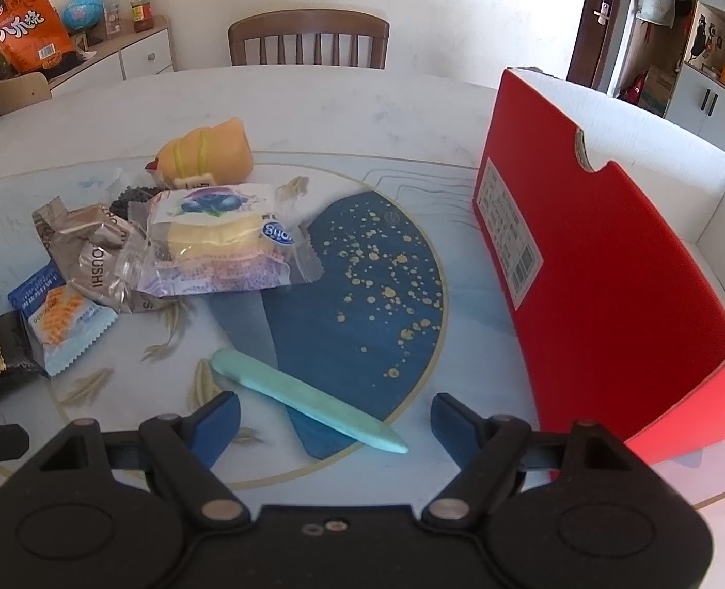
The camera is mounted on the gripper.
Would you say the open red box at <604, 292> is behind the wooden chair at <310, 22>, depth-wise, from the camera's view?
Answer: no
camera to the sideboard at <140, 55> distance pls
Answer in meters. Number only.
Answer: 0.780
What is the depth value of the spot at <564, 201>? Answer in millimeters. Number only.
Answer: 149
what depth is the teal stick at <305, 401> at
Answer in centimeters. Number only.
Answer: 15.4
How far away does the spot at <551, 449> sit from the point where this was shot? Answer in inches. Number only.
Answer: 3.3
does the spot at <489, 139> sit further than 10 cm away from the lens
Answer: yes
